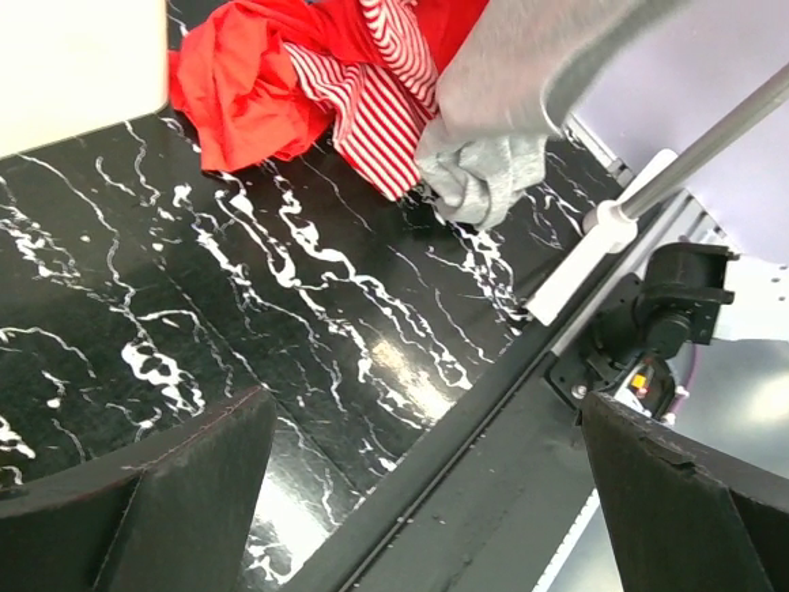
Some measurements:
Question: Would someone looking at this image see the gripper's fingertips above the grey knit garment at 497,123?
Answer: no

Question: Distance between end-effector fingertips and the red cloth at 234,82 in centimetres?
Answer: 40.6cm

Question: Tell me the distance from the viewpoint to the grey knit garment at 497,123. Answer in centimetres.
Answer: 40.5cm

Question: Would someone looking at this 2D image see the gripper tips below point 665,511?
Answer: no

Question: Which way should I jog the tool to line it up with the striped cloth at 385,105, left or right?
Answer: left

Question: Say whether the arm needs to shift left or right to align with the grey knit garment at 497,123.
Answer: right

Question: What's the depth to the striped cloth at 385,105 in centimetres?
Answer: 49.6cm

